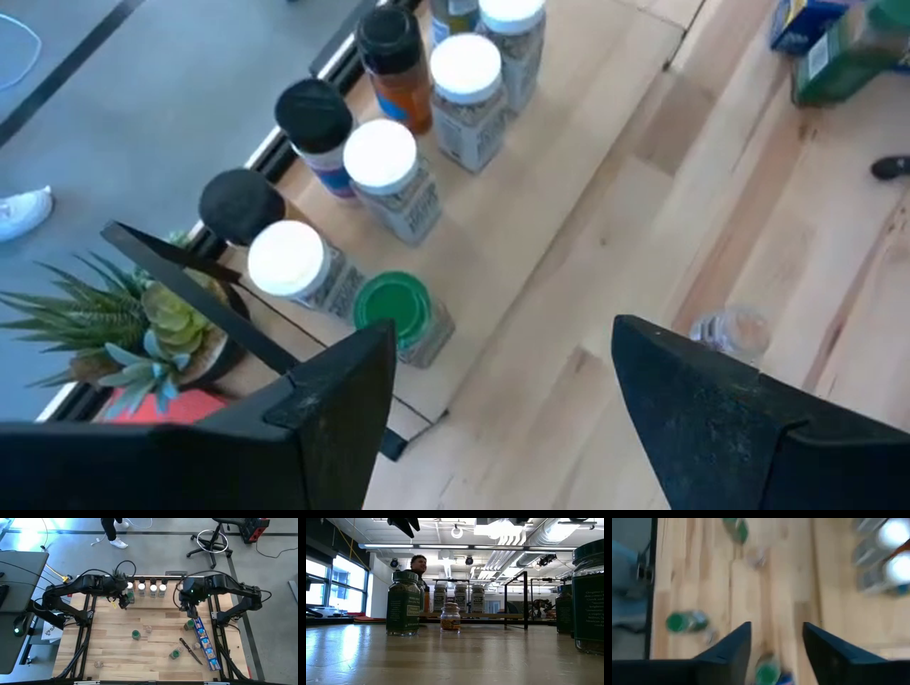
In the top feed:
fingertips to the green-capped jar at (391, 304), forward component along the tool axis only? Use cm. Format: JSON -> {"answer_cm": 12.9}
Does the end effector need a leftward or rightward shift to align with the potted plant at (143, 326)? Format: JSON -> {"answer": "left"}
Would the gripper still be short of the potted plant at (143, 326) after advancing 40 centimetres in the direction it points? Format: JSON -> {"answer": false}
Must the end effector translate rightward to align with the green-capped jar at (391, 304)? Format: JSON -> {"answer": false}
